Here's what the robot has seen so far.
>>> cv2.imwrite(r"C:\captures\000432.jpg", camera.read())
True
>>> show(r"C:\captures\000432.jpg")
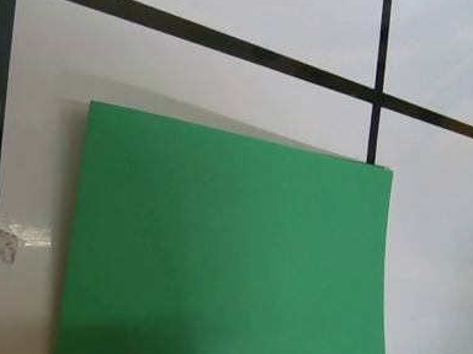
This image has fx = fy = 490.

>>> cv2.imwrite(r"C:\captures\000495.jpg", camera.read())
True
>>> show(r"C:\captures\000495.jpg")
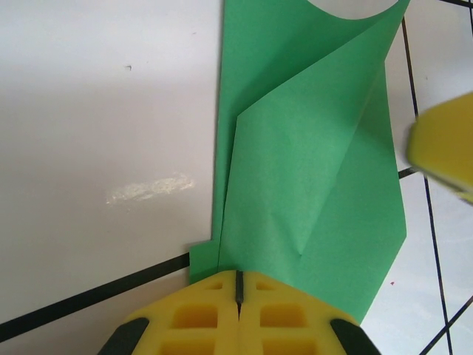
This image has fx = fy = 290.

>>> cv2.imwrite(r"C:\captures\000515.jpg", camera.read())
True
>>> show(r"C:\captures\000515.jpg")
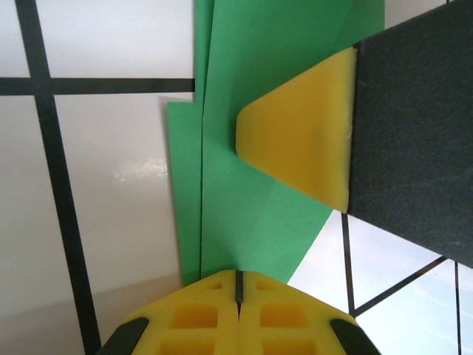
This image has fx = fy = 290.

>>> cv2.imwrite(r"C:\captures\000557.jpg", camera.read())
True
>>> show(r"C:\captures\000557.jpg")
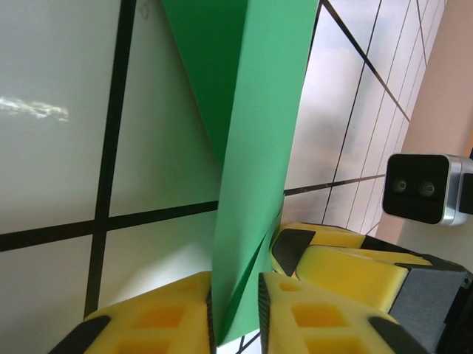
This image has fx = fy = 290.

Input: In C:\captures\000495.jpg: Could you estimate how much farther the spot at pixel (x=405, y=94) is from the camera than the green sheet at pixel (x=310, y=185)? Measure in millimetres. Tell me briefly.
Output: The spot at pixel (x=405, y=94) is farther by 50 mm.
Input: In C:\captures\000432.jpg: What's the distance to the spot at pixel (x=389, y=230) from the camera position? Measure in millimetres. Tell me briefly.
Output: Somewhere near 146 mm.
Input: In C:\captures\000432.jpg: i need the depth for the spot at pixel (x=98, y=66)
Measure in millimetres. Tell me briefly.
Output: Its depth is about 86 mm.
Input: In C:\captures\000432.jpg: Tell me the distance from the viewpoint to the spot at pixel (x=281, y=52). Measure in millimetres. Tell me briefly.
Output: I'd estimate 116 mm.
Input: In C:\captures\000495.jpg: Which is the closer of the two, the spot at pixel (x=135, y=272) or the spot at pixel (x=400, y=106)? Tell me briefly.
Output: The spot at pixel (x=135, y=272) is closer.
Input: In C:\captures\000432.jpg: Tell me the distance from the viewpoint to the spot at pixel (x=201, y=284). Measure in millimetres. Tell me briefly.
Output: The camera is 100 mm from the spot at pixel (x=201, y=284).
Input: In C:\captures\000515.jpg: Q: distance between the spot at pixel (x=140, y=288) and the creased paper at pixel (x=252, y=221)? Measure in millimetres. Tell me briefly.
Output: About 40 mm apart.
